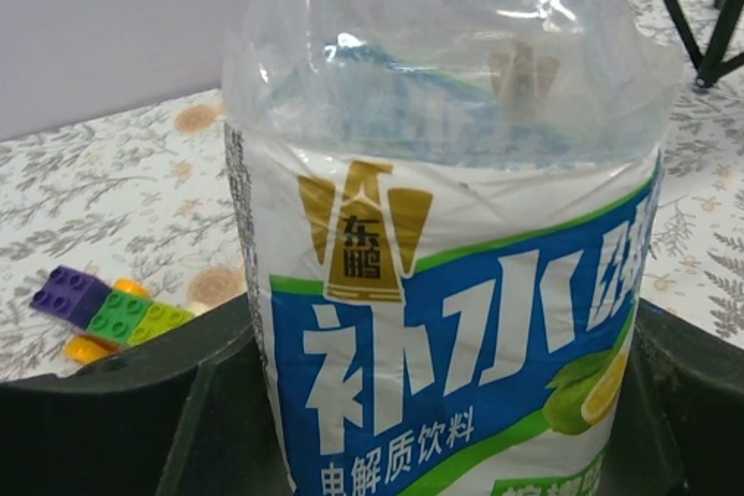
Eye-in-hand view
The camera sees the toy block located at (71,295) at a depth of 36.5 cm.
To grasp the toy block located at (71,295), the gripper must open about 3.7 cm.
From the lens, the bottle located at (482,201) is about 6.4 cm away.
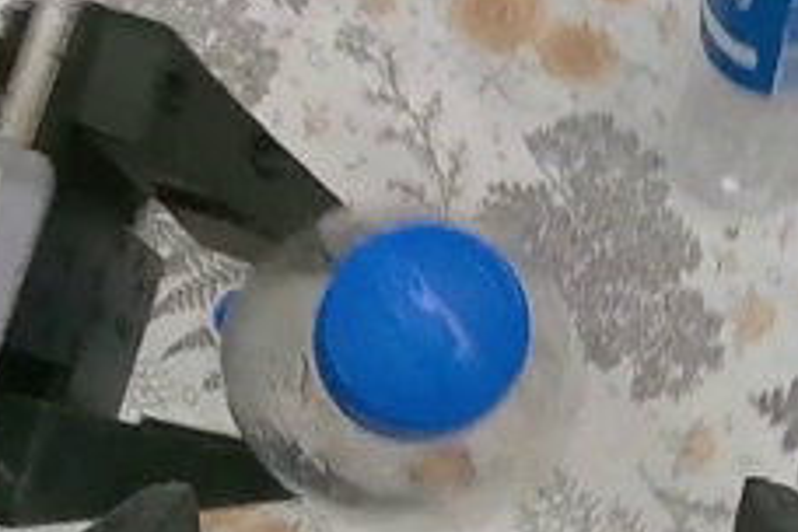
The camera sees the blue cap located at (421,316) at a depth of 18.6 cm.
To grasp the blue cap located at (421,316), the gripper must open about 2.9 cm.
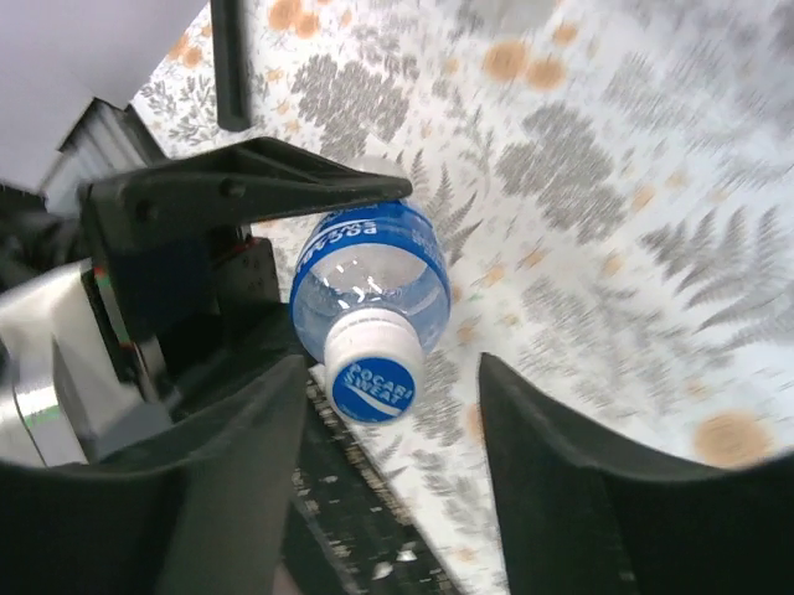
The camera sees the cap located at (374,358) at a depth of 14.0 cm.
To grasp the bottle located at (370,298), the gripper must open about 6.0 cm.
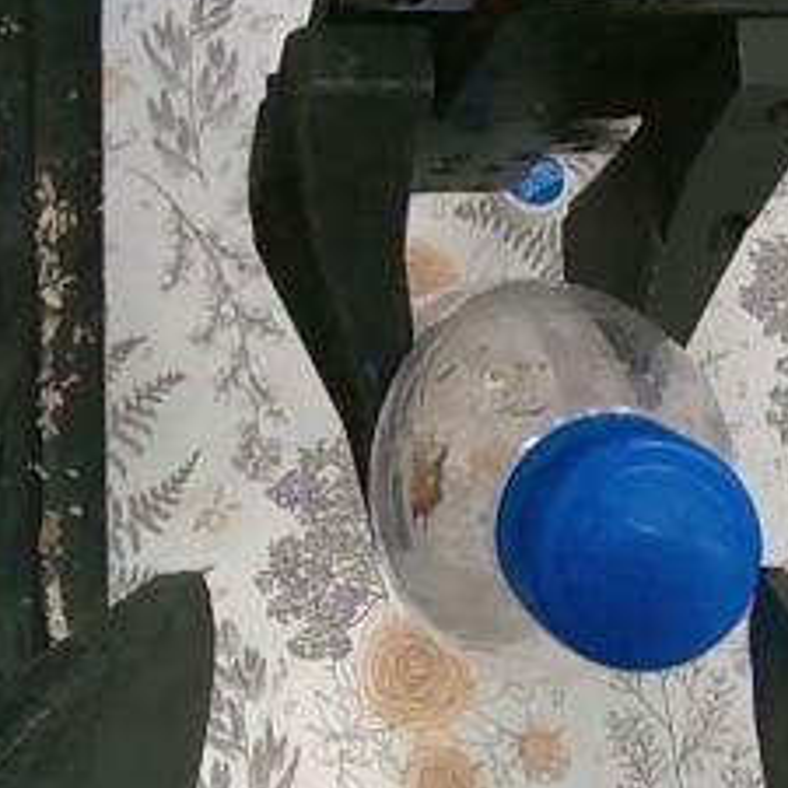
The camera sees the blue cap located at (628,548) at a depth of 16.0 cm.
